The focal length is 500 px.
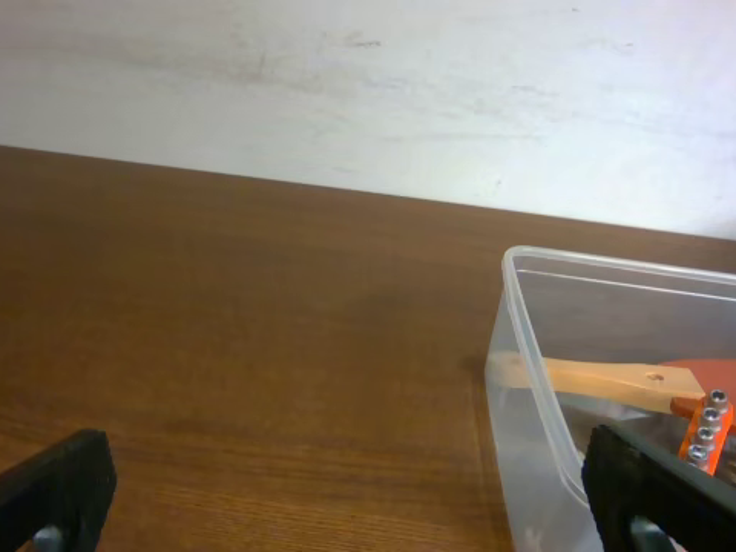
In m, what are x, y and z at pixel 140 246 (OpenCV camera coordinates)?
(-0.214, -0.028, 0.461)

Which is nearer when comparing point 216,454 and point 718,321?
point 216,454

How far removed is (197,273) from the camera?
1.428 feet

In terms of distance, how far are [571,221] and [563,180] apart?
53 mm

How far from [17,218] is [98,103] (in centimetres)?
19.1

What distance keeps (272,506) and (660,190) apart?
1.905 ft

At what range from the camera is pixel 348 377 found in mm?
349

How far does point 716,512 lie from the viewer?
64 millimetres

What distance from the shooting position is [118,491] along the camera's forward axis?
25.7cm

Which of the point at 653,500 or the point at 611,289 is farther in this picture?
the point at 611,289

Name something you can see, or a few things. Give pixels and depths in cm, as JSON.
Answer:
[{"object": "white wall", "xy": [397, 77], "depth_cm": 56.0}]

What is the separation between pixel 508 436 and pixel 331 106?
0.43 m

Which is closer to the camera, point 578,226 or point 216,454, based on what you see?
point 216,454

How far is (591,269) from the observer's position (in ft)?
1.07

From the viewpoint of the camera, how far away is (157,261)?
44.4cm

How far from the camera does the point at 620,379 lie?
0.33 meters

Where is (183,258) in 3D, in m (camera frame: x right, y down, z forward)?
(-0.170, -0.016, 0.452)

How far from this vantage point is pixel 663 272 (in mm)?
327
